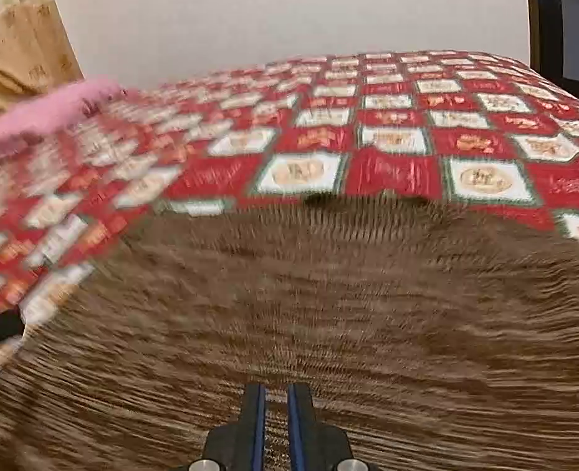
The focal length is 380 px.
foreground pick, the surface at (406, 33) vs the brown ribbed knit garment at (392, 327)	The brown ribbed knit garment at (392, 327).
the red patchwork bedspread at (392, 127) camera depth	46.7 centimeters.
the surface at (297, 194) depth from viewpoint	34.5 centimeters.
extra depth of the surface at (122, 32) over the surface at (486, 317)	151.5 centimeters.
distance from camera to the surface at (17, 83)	130.1 centimeters.
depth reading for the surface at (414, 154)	38.9 centimeters.
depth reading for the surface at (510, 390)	14.7 centimeters.
